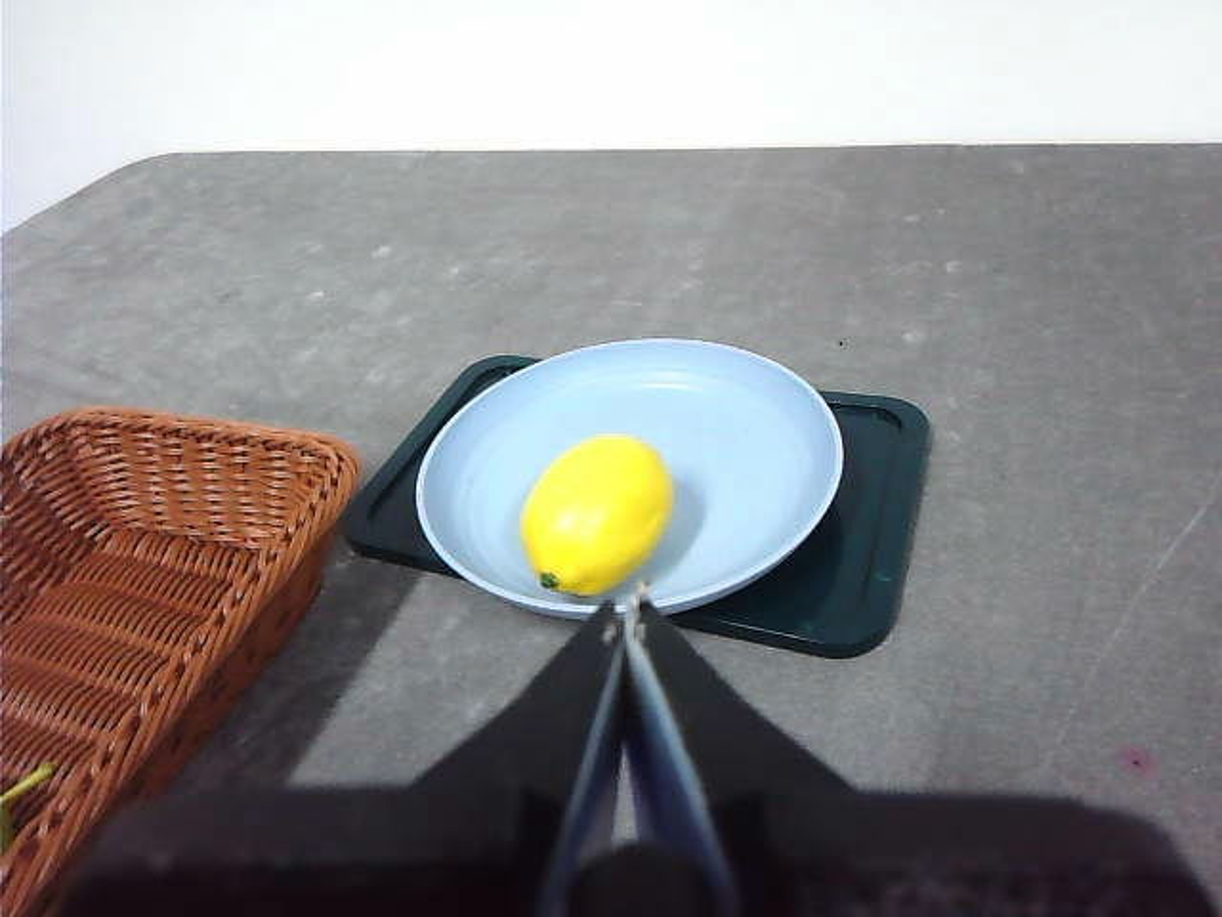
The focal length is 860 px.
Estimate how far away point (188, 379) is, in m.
0.575
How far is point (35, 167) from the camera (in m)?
1.026
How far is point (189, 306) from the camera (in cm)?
65.7
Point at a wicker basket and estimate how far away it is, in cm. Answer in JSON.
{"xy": [134, 574], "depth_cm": 41.7}
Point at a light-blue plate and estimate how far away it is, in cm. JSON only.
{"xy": [745, 430], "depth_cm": 43.2}
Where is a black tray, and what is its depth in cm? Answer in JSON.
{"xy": [860, 554], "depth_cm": 37.1}
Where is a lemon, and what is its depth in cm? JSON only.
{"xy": [596, 512], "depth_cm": 34.3}
